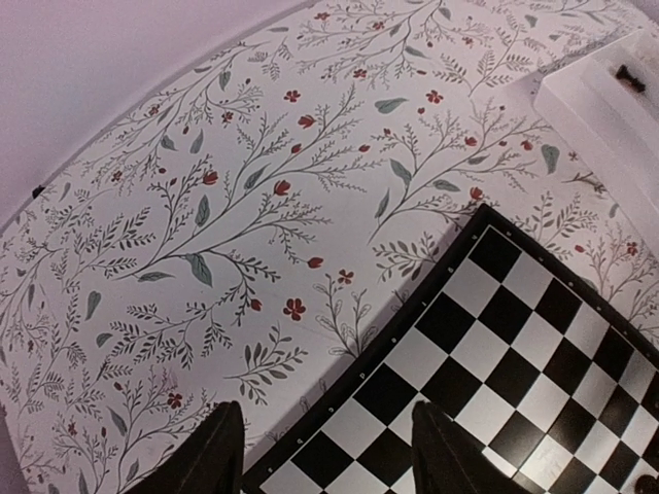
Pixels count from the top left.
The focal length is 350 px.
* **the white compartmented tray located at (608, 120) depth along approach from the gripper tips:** 9.4in.
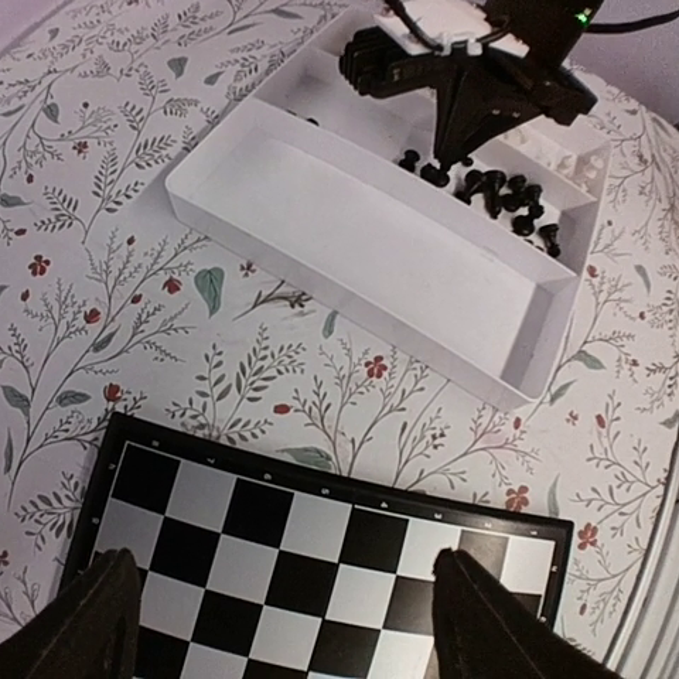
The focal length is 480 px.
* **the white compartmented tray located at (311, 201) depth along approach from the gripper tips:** 10.6in.
